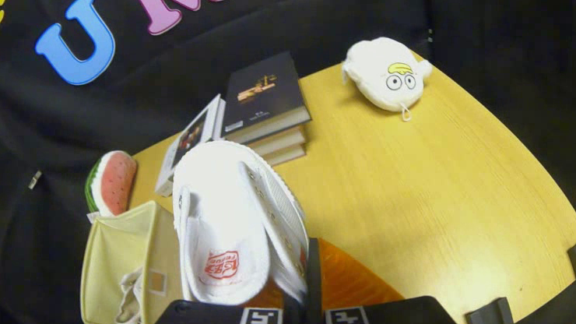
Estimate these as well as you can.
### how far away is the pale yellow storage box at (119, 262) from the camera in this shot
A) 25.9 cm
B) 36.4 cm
B) 36.4 cm

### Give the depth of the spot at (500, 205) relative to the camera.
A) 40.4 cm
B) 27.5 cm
B) 27.5 cm

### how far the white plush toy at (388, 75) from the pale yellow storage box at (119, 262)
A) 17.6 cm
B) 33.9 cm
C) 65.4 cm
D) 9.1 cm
C) 65.4 cm

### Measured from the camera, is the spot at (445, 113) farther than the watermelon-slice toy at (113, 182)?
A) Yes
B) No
B) No

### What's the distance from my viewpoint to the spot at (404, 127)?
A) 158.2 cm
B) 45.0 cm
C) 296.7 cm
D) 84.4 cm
B) 45.0 cm

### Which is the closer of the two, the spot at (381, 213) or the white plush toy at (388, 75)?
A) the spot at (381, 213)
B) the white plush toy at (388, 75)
A) the spot at (381, 213)

